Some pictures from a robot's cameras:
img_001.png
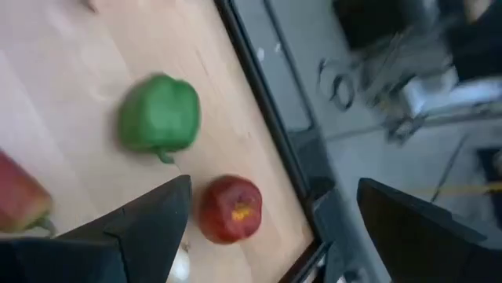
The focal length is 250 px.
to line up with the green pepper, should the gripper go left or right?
left
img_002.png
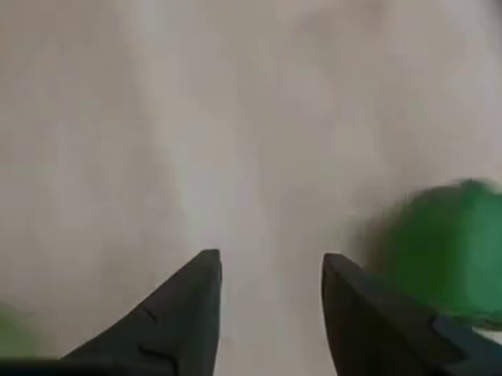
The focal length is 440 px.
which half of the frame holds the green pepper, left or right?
right
